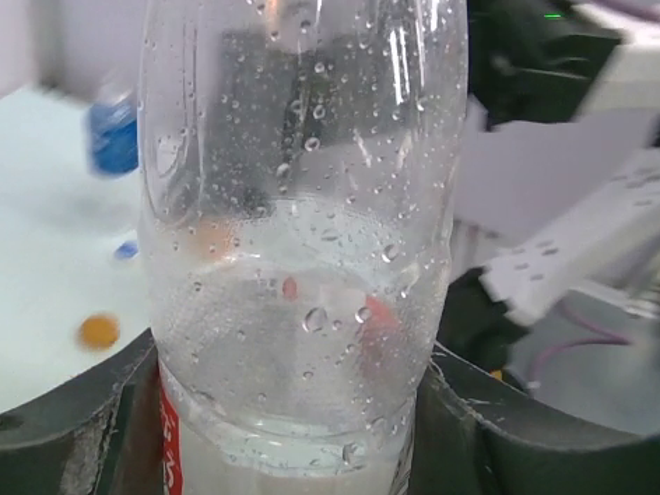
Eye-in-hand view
Can you see whether the spot at pixel x=463, y=182 or the spot at pixel x=129, y=155 is farther from the camera? Reply in plain English. The spot at pixel x=463, y=182.
What is the depth value of the spot at pixel x=351, y=466? Roughly is fine. Reply in plain English. The depth is 87 millimetres.
The spot at pixel x=402, y=91 — depth? Roughly is fine. Reply in plain English. Maybe 81 millimetres.
Seen from the camera, which is farther off, the spot at pixel x=17, y=389 or the spot at pixel x=294, y=372? Reply in plain English. Farther: the spot at pixel x=17, y=389
How far is the spot at pixel x=463, y=182 from the spot at pixel x=17, y=389? Roughly is fine. Reply in plain English. I'd say 663 millimetres.
